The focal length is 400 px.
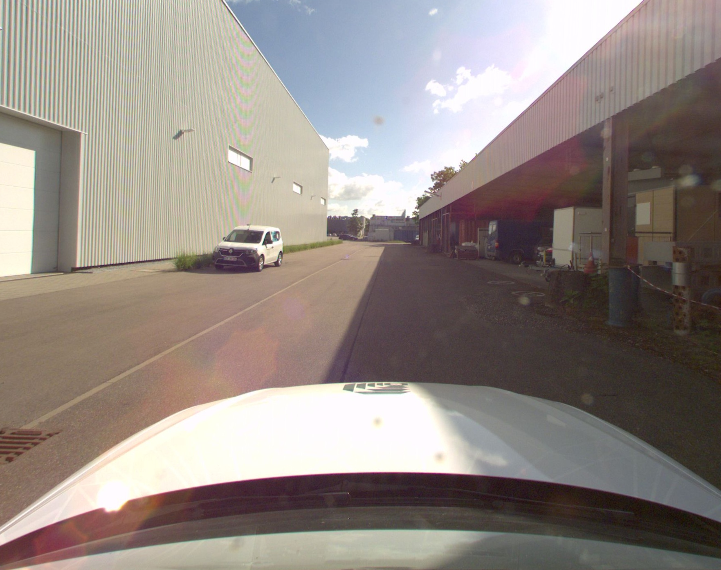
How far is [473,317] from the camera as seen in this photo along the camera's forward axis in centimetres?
742

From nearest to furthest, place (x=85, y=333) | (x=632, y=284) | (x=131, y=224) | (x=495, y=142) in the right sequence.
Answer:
(x=85, y=333) → (x=632, y=284) → (x=131, y=224) → (x=495, y=142)

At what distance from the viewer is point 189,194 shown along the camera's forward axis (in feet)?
63.2

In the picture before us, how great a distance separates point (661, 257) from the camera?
6889mm

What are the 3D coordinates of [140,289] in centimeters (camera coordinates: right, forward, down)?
(-563, 1040, 7)

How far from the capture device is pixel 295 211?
133 ft

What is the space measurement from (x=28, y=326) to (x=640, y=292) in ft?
35.0

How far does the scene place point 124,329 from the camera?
6654mm

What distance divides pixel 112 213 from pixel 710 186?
57.8 feet

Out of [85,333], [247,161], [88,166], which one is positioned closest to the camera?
[85,333]

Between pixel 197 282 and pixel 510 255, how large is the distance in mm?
15409

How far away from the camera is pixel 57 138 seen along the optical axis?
12.2m

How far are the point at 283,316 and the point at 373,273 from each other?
27.8 feet

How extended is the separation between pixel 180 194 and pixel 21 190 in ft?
24.3

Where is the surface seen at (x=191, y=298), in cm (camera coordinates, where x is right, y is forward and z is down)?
(-394, 949, 29)

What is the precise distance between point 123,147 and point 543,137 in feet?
47.4

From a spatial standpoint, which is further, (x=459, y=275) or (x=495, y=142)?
(x=495, y=142)

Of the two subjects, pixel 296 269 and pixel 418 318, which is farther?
pixel 296 269

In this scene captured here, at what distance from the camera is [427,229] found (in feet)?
165

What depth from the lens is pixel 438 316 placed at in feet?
24.8

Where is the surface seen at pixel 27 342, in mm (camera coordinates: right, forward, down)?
(-4601, 5763, 759)

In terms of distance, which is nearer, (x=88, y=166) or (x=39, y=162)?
(x=39, y=162)

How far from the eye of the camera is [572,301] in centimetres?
778
